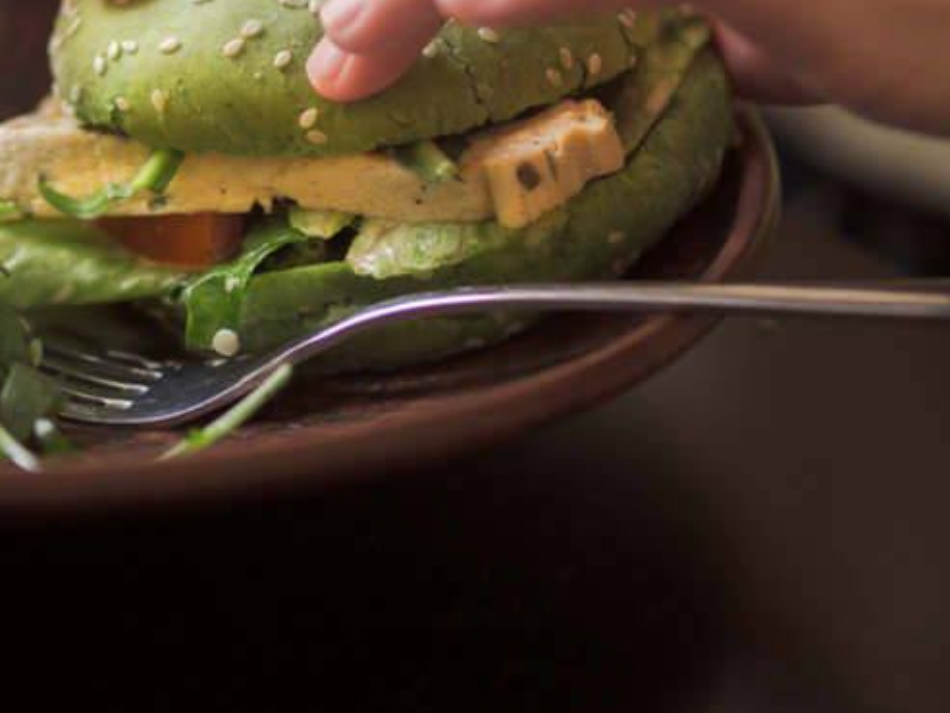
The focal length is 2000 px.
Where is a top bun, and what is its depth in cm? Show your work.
Position in the image: (270, 27)
Edge pixels: (56, 33), (634, 51)
Size in the image = √((634 − 56)² + (51 − 33)²) = 578 px
Actual size ≈ 10.1 cm
Depth = focal length × actual size / size in the image = 2000 × 10.1 / 578 = 34.9 cm
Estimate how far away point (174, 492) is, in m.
0.273
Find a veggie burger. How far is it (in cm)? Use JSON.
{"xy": [322, 178], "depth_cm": 35.0}
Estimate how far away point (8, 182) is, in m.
0.362
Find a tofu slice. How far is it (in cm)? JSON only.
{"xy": [311, 182], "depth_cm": 35.2}
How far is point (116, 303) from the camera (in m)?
0.372
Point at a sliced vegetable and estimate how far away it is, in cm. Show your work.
Position in the image: (178, 237)
Edge pixels: (97, 224), (239, 241)
Size in the image = √((239 − 97)² + (241 − 224)²) = 143 px
Actual size ≈ 2.6 cm
Depth = focal length × actual size / size in the image = 2000 × 2.6 / 143 = 36.4 cm
